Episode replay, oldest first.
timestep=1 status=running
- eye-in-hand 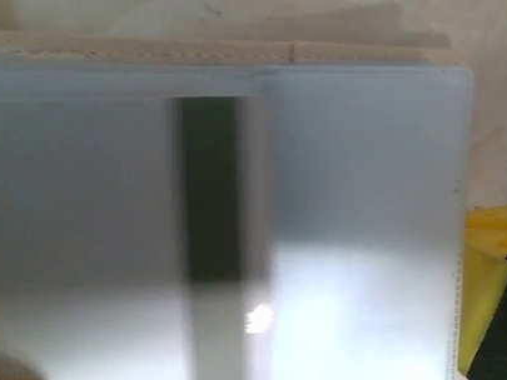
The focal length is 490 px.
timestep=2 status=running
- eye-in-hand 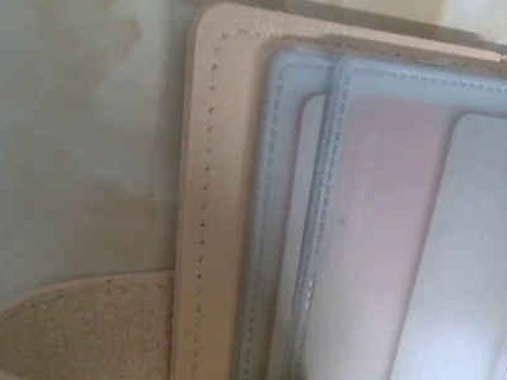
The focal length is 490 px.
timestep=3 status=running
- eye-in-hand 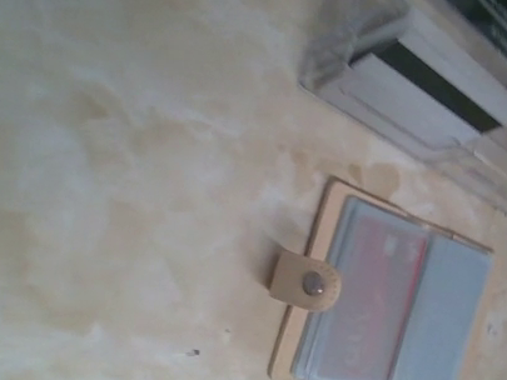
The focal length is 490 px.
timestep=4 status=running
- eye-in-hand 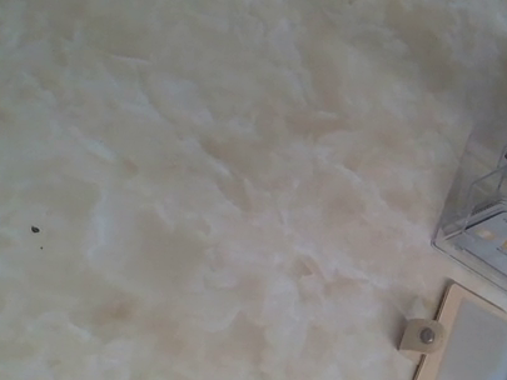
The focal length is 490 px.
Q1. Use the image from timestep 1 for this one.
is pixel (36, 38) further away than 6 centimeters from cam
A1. yes

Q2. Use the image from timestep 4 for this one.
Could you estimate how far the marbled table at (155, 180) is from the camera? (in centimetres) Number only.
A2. 29.5

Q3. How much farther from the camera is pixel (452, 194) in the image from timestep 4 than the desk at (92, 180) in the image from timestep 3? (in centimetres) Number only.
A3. 16.5

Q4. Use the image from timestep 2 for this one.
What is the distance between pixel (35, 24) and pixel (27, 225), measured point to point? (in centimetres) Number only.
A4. 2.7

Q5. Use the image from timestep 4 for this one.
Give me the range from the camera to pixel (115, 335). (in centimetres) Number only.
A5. 26.8

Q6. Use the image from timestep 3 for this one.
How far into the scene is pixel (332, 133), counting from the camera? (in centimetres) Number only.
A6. 24.7

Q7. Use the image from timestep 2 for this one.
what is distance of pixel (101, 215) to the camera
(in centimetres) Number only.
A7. 7.7

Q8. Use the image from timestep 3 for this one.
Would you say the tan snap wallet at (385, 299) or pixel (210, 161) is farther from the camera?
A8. tan snap wallet at (385, 299)

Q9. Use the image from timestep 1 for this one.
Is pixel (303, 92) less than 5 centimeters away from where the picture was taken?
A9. no

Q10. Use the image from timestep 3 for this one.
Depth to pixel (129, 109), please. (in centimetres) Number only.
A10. 19.6

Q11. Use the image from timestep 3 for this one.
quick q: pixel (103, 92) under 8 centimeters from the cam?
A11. no

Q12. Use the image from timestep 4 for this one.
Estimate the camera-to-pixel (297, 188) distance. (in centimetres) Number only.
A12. 32.0

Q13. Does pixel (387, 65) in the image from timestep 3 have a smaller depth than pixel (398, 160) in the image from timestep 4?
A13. yes

